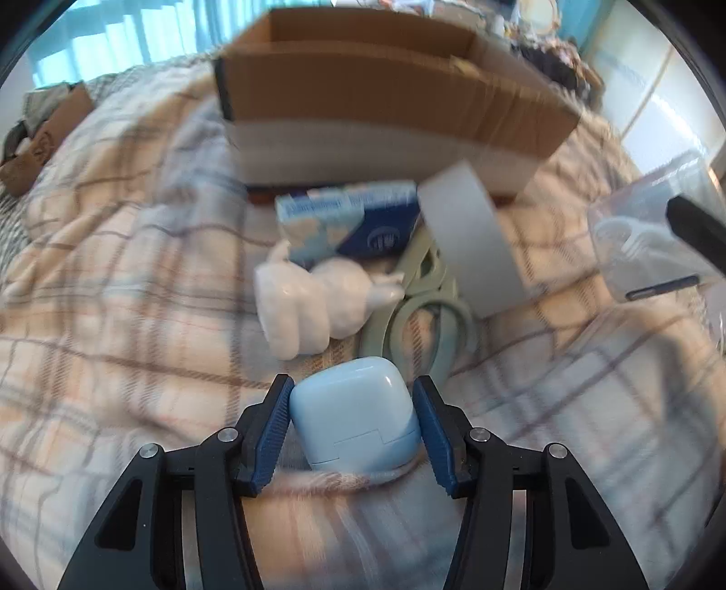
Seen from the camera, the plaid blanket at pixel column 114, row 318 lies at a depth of 0.12 m.
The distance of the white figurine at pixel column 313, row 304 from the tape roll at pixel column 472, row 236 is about 0.08 m.
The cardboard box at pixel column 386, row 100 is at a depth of 0.11 m.
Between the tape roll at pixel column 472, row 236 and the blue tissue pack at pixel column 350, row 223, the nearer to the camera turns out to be the tape roll.
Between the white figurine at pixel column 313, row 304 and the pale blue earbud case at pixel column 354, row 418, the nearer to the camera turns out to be the pale blue earbud case.
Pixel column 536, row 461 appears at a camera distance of 0.06 m.
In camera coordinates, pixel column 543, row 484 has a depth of 0.05 m.
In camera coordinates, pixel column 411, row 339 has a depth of 0.15 m.
